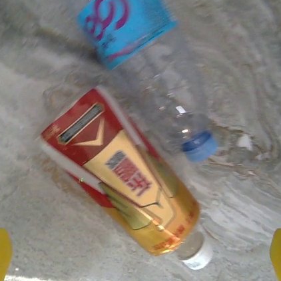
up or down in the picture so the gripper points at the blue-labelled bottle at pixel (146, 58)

up

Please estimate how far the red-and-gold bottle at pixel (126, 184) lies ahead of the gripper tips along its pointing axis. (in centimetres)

9.0

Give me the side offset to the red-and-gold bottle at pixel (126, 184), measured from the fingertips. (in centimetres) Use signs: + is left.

0.9

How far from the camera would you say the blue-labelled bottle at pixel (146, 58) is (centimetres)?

20.3

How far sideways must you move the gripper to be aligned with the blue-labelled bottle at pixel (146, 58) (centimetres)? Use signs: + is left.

-0.5

